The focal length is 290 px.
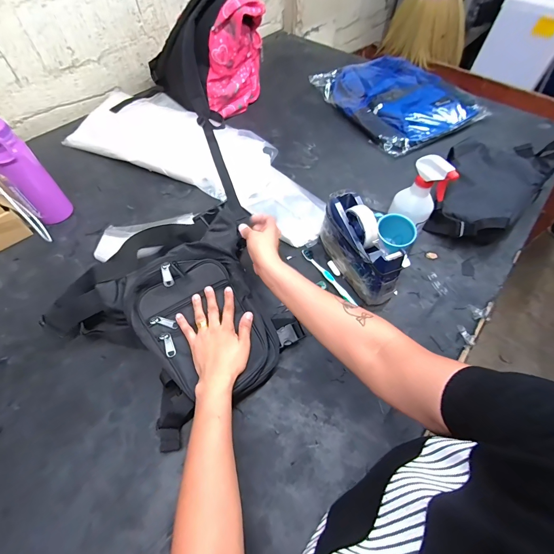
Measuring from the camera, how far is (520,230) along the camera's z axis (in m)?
0.652

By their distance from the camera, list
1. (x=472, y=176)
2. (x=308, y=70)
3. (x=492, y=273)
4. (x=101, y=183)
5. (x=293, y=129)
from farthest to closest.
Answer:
(x=308, y=70), (x=293, y=129), (x=101, y=183), (x=472, y=176), (x=492, y=273)

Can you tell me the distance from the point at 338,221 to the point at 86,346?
1.686ft

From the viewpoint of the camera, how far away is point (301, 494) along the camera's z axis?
1.307 feet

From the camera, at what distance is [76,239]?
64.2 cm

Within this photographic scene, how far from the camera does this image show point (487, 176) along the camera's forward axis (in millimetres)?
658

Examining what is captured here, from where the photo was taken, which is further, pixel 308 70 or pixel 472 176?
pixel 308 70

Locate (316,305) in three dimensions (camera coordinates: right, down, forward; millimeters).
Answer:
(55, 40, 404)

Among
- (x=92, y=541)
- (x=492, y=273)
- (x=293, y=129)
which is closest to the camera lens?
(x=92, y=541)

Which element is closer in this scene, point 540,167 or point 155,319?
point 155,319

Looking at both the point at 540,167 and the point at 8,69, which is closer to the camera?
the point at 540,167

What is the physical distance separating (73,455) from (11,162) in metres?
0.536

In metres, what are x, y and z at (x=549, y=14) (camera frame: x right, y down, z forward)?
(1.083, -1.042, 1.149)

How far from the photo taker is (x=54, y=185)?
63.6cm

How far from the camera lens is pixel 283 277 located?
428 mm

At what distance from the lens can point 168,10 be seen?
3.134ft

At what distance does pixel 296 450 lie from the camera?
42.6 centimetres

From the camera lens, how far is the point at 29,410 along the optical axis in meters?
0.457

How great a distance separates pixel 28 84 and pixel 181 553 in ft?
3.732

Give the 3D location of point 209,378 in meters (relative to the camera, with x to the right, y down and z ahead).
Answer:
(-0.092, 0.139, 0.394)

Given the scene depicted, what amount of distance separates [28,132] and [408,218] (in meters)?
1.095

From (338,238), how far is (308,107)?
61.2 cm

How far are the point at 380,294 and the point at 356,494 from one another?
32.5 cm
